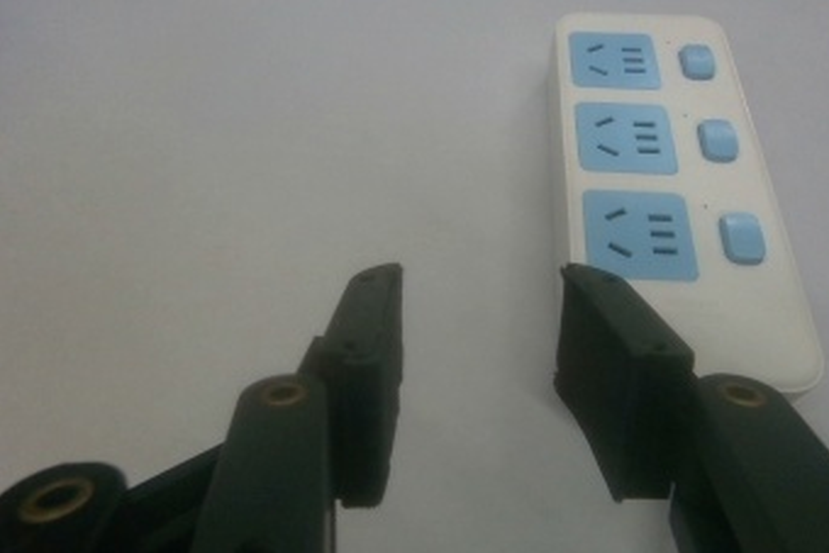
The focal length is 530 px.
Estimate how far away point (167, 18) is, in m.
0.276
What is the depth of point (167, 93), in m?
0.248
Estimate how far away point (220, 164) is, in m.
0.226
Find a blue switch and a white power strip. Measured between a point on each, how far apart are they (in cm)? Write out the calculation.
Blue switch: at (740, 225), depth ≈ 16.8 cm
White power strip: at (666, 215), depth ≈ 17.2 cm
Difference in the image plane ≈ 2.2 cm
Depth difference = 17.2 − 16.8 = 0.4 cm
Distance = √(difference in the image plane² + depth difference²) = √(2.2² + 0.4²) = 2.2 cm
